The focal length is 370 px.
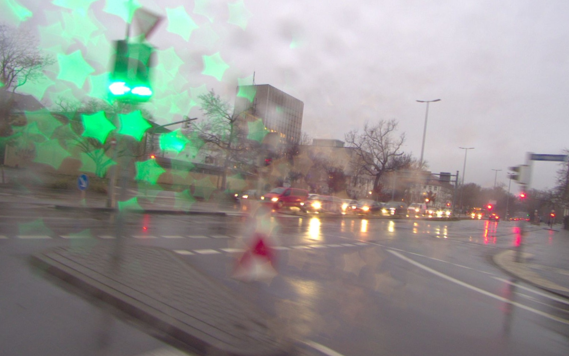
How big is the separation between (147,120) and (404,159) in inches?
2978

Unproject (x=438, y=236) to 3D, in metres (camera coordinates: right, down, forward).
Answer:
(7.49, 2.75, 17.46)

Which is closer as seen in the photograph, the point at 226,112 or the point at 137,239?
the point at 137,239

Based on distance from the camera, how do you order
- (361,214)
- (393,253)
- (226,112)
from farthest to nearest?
(226,112), (361,214), (393,253)

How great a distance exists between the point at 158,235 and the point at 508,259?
11.0m

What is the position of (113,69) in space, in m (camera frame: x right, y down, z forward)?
(-2.50, -1.53, 5.76)

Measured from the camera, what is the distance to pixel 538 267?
35.9 feet

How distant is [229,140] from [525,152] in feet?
124

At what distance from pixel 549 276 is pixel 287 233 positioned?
32.1ft

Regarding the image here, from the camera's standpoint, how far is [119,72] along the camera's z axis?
5660 millimetres

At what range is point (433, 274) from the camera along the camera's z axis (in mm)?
8354

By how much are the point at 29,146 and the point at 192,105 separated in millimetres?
43901

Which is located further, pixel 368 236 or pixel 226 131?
pixel 226 131

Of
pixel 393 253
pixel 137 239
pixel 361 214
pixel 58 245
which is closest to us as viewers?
pixel 137 239

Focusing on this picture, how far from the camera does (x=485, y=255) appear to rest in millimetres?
12388

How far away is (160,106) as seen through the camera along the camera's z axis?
20.3 feet

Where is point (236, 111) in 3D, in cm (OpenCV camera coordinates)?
(-642, -859, 5147)

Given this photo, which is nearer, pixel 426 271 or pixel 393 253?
pixel 426 271

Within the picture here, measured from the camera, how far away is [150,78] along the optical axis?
601 cm

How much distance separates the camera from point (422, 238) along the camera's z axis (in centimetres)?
1563

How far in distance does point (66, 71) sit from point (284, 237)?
166 inches

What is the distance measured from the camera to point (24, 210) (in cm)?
1309

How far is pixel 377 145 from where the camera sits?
75.2 m
